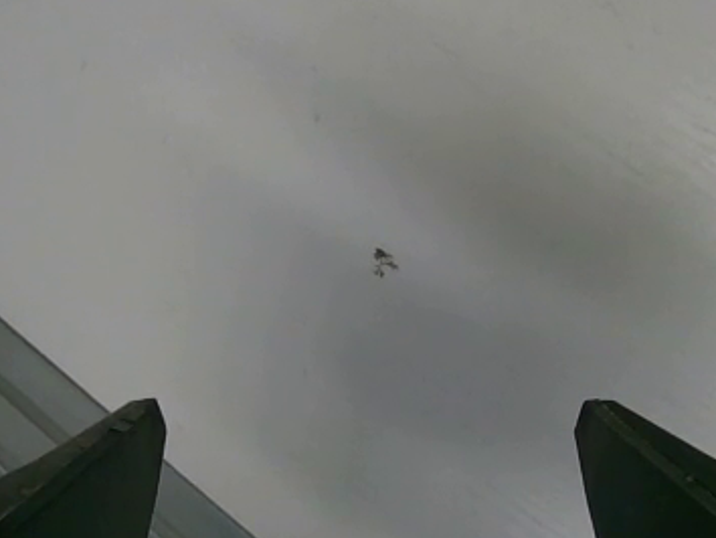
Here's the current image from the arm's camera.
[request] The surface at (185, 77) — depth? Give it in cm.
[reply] 29.8 cm
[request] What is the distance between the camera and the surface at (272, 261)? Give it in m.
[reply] 0.287 m
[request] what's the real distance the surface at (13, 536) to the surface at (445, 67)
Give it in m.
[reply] 0.206 m
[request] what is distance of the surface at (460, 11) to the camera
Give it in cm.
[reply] 25.6 cm
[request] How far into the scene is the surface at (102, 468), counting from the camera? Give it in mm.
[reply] 117 mm
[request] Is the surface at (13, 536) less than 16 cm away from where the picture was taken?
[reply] yes
